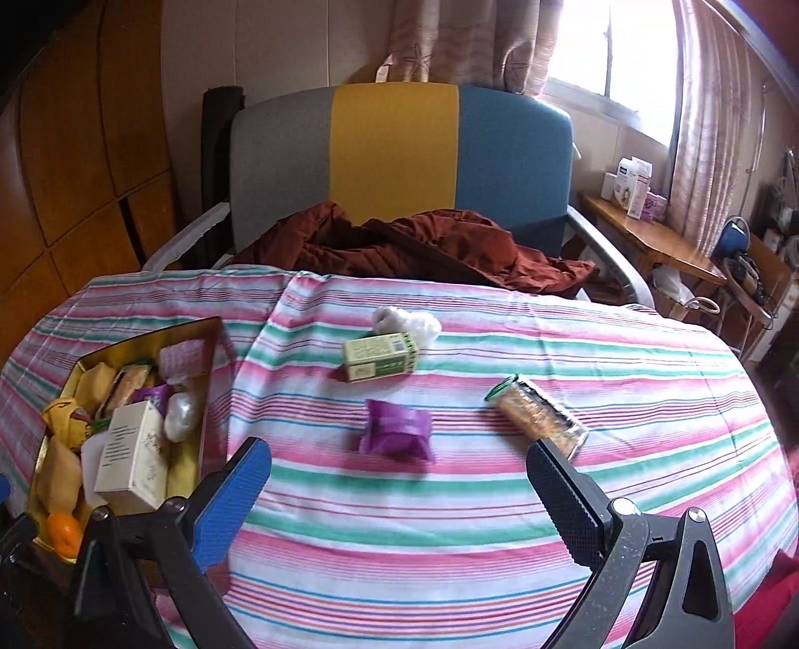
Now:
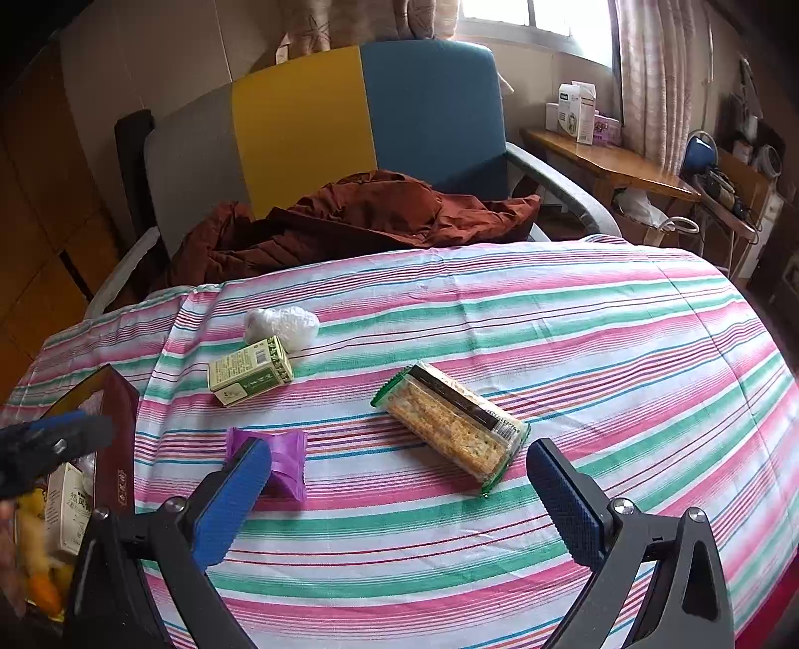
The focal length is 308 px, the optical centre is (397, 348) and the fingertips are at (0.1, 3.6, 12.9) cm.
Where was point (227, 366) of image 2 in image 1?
[365, 347]
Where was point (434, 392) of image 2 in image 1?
[532, 397]
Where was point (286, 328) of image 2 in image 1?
[416, 328]
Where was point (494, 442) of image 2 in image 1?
[569, 436]
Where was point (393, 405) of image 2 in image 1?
[502, 402]
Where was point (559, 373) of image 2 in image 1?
[606, 402]
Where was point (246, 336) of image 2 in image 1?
[376, 326]
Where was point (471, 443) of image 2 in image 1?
[555, 435]
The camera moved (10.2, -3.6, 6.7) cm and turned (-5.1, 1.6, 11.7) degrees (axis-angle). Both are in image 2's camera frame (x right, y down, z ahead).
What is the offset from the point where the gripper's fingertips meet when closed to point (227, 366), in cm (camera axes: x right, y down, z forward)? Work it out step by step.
Same point in image 1: (365, 347)
Lens distortion: too large to triangulate
Estimated depth ≈ 23.3 cm
Right of the camera ≈ -14.5 cm
Down from the camera ≈ 1.5 cm
From the fingertips = (right, down, depth) − fingertips = (-14.5, 1.5, 23.3) − (0.1, 3.6, 12.9) = (-14.6, -2.1, 10.4) cm
Between the fingers? no
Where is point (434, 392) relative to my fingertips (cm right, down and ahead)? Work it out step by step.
Same point in image 1: (532, 397)
Lens distortion: too large to triangulate
Estimated depth ≈ 21.8 cm
Right of the camera = (x − centre x) × depth ÷ focal length = (434 − 397) × 21.8 ÷ 308 = 2.6 cm
Down from the camera = (y − centre y) × depth ÷ focal length = (392 − 348) × 21.8 ÷ 308 = 3.1 cm
From the fingertips = (right, down, depth) − fingertips = (2.6, 3.1, 21.8) − (0.1, 3.6, 12.9) = (2.5, -0.5, 8.9) cm
Between the fingers? no
